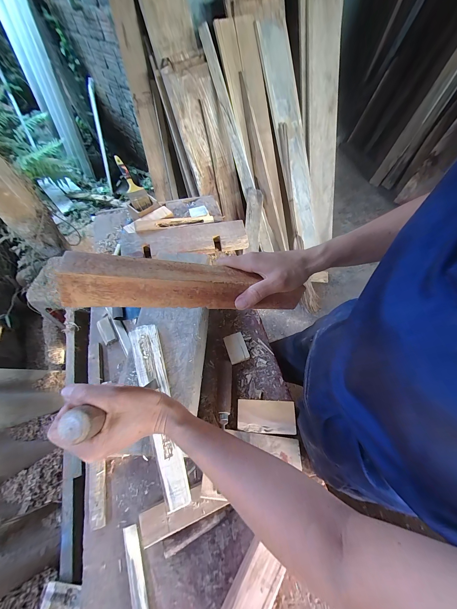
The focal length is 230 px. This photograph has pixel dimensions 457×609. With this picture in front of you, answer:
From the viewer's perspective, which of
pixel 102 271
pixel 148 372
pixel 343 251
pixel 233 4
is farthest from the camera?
pixel 233 4

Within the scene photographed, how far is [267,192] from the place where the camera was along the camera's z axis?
1166mm

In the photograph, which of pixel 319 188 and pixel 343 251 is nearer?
pixel 343 251

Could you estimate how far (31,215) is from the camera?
43.23 inches

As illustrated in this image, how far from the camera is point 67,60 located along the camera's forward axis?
143.2cm

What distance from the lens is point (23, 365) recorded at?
1369 mm

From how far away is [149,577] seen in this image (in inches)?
16.11

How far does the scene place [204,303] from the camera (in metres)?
0.276

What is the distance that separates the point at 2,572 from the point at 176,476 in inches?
30.54

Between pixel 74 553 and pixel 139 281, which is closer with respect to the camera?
pixel 139 281

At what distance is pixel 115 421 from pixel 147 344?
0.248 meters

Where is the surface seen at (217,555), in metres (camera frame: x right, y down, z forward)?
(-0.021, 0.467, 0.421)

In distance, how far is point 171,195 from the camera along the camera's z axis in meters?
1.352

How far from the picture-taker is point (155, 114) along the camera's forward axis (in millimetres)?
1089

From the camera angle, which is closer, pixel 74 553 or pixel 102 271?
pixel 102 271

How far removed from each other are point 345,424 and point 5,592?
1.050 metres

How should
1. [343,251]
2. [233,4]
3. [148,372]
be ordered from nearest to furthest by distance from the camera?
[343,251]
[148,372]
[233,4]

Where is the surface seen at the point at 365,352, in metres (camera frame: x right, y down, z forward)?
(0.134, 0.047, 0.221)

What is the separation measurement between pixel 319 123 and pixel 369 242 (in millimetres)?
1322

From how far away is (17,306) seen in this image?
1.485 metres

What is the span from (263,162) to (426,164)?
1.337 m

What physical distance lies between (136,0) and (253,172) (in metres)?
0.744

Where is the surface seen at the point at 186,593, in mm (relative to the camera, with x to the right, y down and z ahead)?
(-73, 509, 398)
